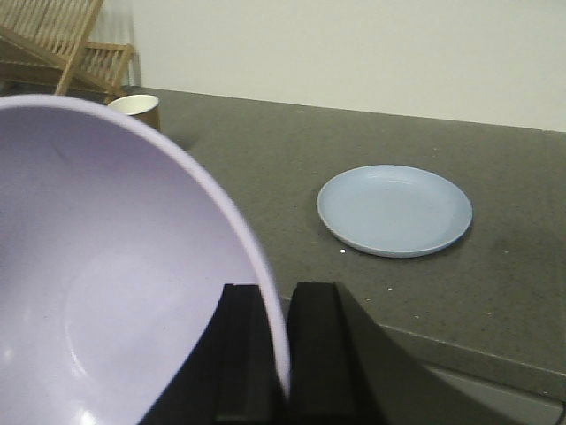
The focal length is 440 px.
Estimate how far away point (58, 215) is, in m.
0.163
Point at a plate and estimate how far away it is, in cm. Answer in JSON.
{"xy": [384, 210], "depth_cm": 67.3}
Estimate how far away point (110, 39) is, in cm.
117.0
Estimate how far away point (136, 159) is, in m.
0.139
